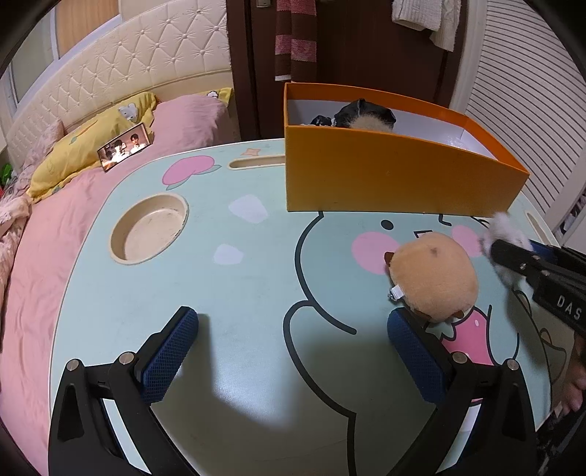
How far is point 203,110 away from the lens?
537 millimetres

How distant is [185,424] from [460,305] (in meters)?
0.157

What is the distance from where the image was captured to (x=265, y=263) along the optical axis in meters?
0.140

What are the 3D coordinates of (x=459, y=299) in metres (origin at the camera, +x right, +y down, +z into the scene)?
(0.090, 0.028, 0.093)

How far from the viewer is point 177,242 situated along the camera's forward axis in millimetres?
151

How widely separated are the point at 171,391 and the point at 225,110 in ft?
2.456

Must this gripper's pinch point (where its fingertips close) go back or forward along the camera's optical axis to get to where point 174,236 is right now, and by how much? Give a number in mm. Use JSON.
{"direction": "forward", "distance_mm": 26}

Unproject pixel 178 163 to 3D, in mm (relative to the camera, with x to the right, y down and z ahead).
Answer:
(-128, -94, 220)

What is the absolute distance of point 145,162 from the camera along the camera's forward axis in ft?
1.307

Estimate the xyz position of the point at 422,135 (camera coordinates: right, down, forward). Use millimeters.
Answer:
(164, -139, 224)

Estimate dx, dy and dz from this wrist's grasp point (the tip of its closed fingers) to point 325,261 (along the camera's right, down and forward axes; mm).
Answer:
(21, -25, 10)

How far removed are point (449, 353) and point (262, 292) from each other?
10.1 centimetres

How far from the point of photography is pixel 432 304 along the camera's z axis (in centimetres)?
10.0

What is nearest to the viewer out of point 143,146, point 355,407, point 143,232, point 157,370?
point 157,370

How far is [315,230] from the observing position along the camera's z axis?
0.155m

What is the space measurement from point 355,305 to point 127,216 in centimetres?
20.9

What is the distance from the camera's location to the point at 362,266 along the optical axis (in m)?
0.137

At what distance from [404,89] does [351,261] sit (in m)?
0.781

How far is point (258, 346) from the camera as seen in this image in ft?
0.355

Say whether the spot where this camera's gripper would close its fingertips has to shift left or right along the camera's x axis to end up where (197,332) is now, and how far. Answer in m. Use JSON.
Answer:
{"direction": "left", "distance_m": 0.051}

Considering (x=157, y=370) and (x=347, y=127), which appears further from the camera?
(x=347, y=127)

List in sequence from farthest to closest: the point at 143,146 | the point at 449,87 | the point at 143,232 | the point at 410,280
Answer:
the point at 449,87 > the point at 143,146 > the point at 143,232 > the point at 410,280

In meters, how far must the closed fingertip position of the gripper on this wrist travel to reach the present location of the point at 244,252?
0.046

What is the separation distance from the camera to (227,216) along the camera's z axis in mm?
166

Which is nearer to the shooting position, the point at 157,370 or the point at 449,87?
the point at 157,370

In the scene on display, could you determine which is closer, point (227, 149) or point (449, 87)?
point (227, 149)

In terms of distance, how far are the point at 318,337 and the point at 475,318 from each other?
0.110 metres
